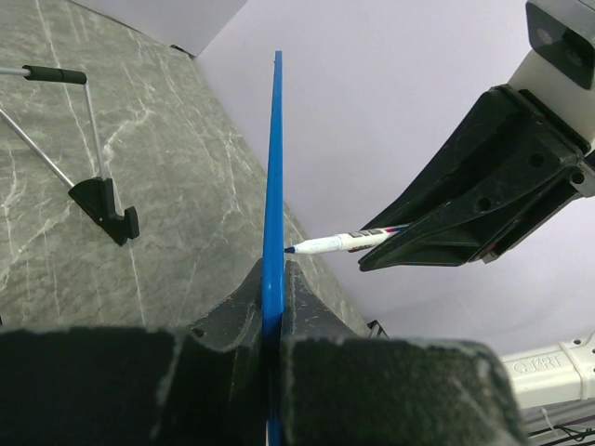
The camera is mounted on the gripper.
range to pixel column 358, row 424 = 0.030 m
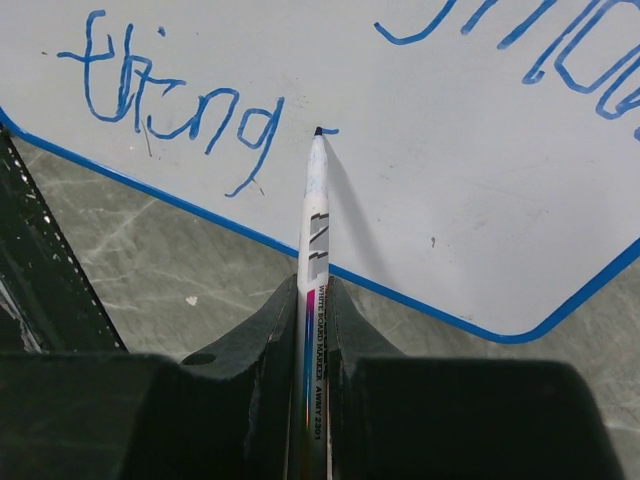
range to pixel column 246, row 30 = 0.146 m
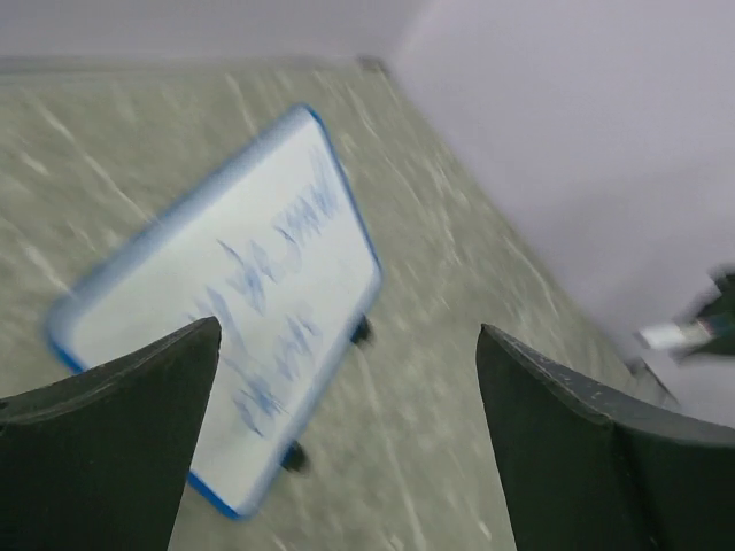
range to pixel column 677, row 254 = 0.663 m
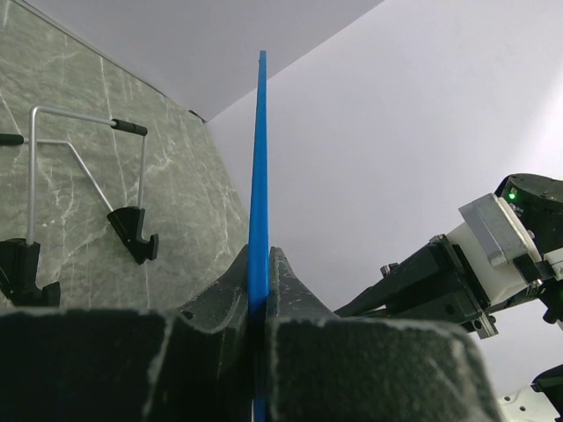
range to pixel column 273, row 287 = 0.096 m
